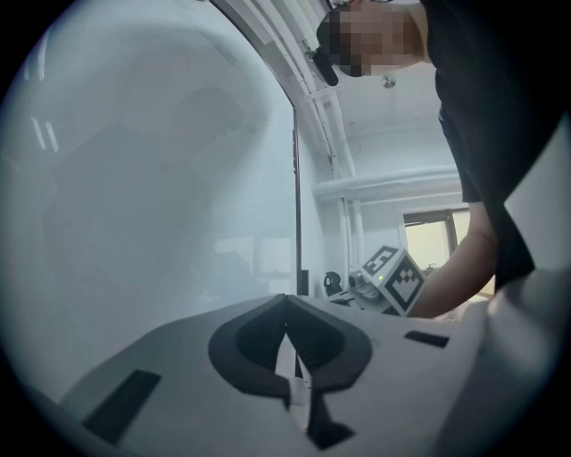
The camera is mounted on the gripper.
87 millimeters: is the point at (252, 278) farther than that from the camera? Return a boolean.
True
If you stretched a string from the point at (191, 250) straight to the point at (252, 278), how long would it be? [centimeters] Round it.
9 centimeters.
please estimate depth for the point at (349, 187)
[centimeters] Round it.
146 centimeters.
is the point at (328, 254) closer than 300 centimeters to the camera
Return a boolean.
True
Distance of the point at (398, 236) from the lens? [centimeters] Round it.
146 centimeters.
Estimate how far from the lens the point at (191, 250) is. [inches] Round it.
4 inches.
